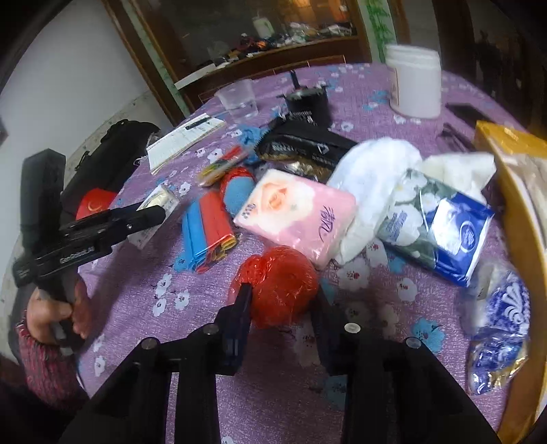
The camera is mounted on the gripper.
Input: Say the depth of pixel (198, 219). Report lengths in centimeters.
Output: From the viewpoint of this photo, pixel (198, 219) is 16.8 cm away.
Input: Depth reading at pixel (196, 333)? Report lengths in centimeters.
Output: Along the camera's viewing axis, pixel (196, 333) is 7.0 cm out.
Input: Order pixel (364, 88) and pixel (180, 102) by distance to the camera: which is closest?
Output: Weighing pixel (364, 88) against pixel (180, 102) for camera distance, the nearer is pixel (364, 88).
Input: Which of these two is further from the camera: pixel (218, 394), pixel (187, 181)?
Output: Between pixel (218, 394) and pixel (187, 181), the object deeper in the scene is pixel (187, 181).
